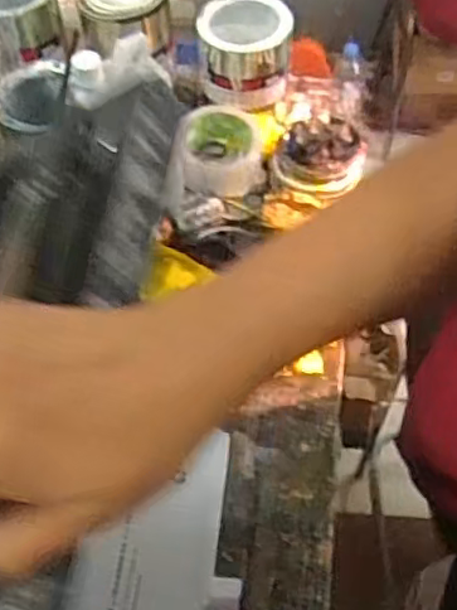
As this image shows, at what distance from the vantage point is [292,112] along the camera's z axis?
98.4 cm

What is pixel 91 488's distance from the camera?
261mm

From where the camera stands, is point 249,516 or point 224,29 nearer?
point 249,516

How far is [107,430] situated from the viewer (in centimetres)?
26.3

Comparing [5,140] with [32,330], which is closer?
[32,330]

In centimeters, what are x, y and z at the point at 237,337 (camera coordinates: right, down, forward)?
(0.3, 1.3, 29.1)

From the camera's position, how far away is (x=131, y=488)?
0.27 meters

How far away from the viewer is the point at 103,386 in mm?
267

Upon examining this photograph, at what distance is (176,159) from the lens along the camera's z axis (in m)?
0.84

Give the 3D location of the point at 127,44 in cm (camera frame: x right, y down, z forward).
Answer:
(-9.5, -24.4, 70.4)

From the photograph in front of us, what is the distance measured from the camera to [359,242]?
0.34m

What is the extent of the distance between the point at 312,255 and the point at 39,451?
141mm

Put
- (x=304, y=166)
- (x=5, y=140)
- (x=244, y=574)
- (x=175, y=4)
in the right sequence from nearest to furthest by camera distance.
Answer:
1. (x=244, y=574)
2. (x=5, y=140)
3. (x=304, y=166)
4. (x=175, y=4)

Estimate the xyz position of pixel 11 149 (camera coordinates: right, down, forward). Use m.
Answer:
(-0.227, -0.163, 0.781)

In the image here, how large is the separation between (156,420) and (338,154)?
2.157 ft

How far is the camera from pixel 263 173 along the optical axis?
2.915ft

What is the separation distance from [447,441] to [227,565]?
0.43 meters

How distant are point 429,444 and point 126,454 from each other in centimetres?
77.7

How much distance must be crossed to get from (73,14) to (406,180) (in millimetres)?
643

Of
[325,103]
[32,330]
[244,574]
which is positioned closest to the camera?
[32,330]

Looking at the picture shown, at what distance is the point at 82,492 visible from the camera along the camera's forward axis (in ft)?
0.85

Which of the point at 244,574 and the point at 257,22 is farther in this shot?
the point at 257,22

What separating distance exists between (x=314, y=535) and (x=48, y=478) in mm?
454
